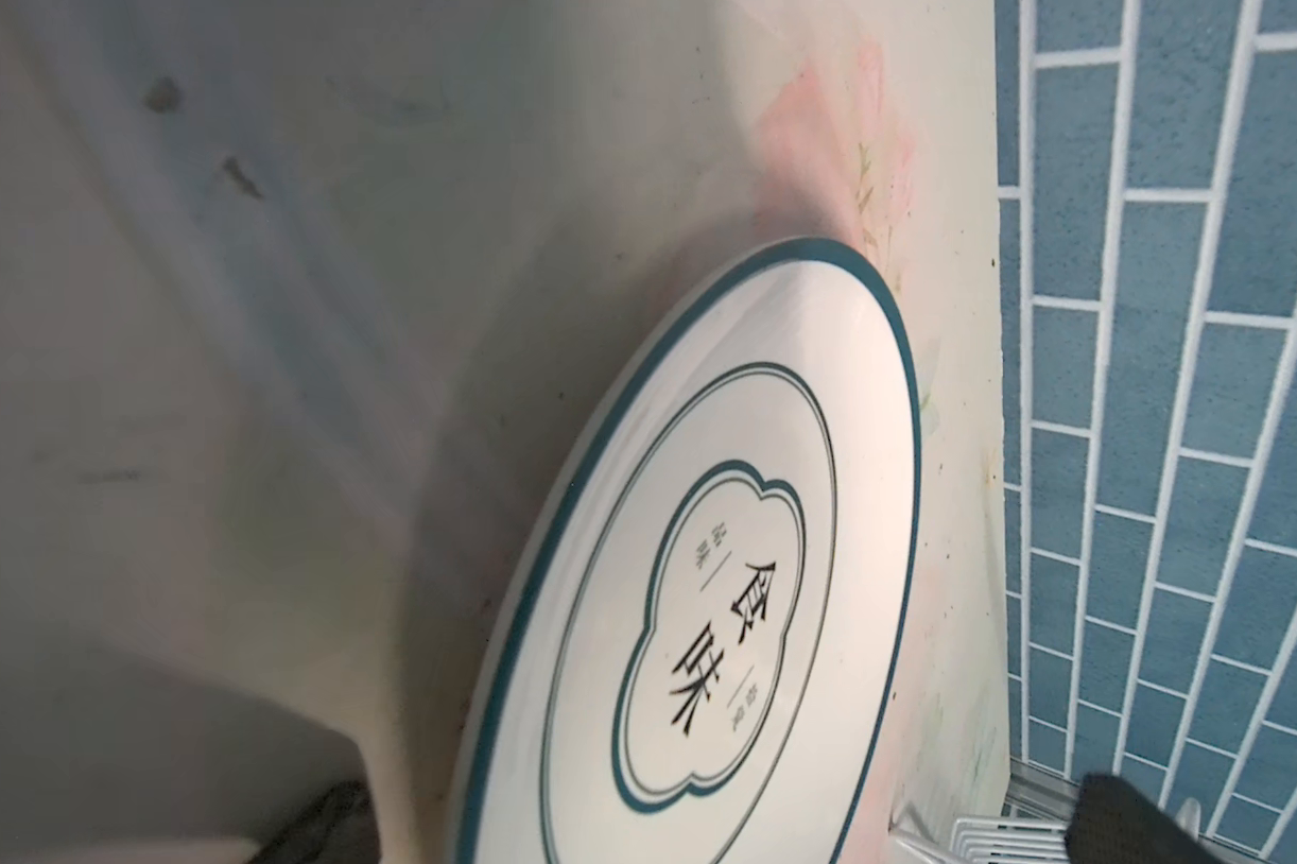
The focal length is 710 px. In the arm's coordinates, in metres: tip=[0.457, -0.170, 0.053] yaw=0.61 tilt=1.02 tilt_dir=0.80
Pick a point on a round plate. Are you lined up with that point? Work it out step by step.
Round plate: at (680, 698)
Spot straight below the gripper: (536, 717)
Error right in the picture ≈ 0.045 m
Error up in the picture ≈ -0.029 m (measured parallel to the ground, though from here the point appears above the landing spot)
Picture right, in the arm's axes = (cos(yaw), sin(yaw)) = (cos(0.61), sin(0.61)) = (0.820, 0.573)
Picture up, in the arm's axes = (-sin(yaw), cos(yaw)) = (-0.573, 0.820)
Move = error right × picture right + error up × picture up = 0.045 × (0.820, 0.573) + (-0.029) × (-0.573, 0.820) = (0.054, 0.002) m
Target = tip + move = (0.457, -0.170) + (0.054, 0.002) = (0.511, -0.168) m
Length of the move = √(0.054² + 0.002²) = 0.054 m
Lined up (within 0.02 m)? 0.054 ≥ 0.02, so no
